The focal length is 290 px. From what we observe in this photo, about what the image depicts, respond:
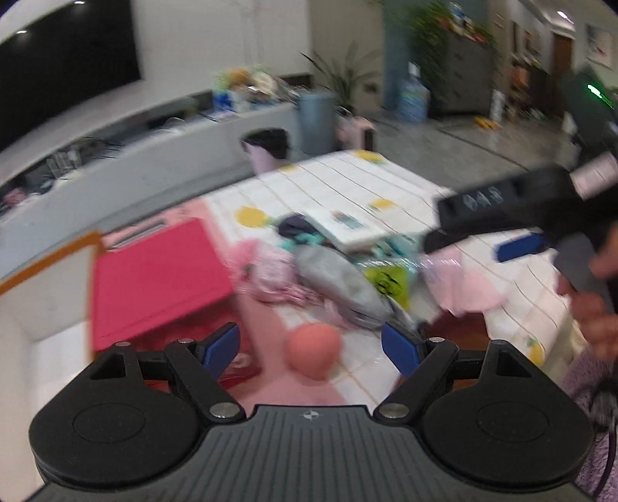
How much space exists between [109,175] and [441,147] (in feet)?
6.85

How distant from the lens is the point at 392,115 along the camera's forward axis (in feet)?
7.60

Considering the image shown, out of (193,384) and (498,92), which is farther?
(498,92)

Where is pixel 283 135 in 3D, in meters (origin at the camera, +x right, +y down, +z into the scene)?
(-0.139, -0.610, 1.360)

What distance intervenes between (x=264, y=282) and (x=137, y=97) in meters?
1.66

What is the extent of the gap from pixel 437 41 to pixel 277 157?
1.93 metres

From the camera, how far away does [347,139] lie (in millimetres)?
1714

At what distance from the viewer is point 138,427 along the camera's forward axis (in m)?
0.05

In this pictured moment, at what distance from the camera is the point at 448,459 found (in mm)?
42

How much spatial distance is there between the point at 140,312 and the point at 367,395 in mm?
195

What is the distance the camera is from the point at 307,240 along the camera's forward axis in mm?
360

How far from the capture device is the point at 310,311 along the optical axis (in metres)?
0.31

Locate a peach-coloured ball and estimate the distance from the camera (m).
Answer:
[315, 355], 0.235 m

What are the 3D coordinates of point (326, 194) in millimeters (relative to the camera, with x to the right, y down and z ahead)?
(27, -109, 495)

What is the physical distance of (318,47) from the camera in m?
1.67

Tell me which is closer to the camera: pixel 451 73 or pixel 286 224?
pixel 286 224

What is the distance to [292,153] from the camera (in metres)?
1.70

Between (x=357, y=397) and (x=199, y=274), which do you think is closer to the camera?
(x=199, y=274)
